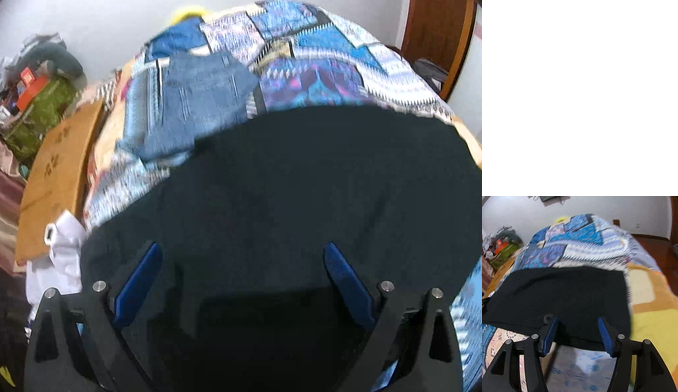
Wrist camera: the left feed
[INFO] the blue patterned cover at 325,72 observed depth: 25 cm
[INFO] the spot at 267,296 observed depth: 11 cm
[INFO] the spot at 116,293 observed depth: 6 cm
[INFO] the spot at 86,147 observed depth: 40 cm
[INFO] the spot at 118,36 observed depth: 86 cm
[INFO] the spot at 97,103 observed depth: 50 cm
